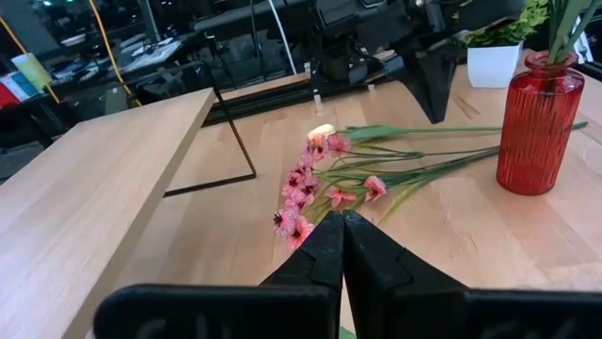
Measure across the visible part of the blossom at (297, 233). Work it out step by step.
Actual size ≈ 3.2 cm
Edges: (288, 246), (307, 221)
Apparent size = √((307 - 288)² + (246 - 221)²) = 31 px
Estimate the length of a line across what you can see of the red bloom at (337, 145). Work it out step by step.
Actual size ≈ 3.1 cm
Edges: (327, 145), (351, 145)
Apparent size = 351 - 327 = 24 px
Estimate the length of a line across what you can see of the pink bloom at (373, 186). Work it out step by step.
Actual size ≈ 2.8 cm
Edges: (372, 175), (376, 199)
Apparent size = √((376 - 372)² + (199 - 175)²) = 24 px
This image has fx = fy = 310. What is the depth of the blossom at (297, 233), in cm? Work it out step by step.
Depth = focal length · actual size / apparent size = 310 · 3.2 / 31 = 32.0 cm
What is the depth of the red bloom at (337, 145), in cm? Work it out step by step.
Depth = focal length · actual size / apparent size = 310 · 3.1 / 24 = 40.0 cm
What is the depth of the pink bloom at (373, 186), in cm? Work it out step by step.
Depth = focal length · actual size / apparent size = 310 · 2.8 / 24 = 36.2 cm
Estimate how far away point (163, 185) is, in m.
0.233
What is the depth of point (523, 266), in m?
0.253
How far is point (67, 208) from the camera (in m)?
0.229
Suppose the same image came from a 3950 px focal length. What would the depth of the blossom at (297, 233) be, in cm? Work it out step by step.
Depth = focal length · actual size / apparent size = 3950 · 3.2 / 31 = 407.7 cm
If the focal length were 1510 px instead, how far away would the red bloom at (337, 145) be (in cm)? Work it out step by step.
Depth = focal length · actual size / apparent size = 1510 · 3.1 / 24 = 195.0 cm
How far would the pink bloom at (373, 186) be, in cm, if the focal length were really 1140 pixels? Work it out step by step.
Depth = focal length · actual size / apparent size = 1140 · 2.8 / 24 = 133.0 cm
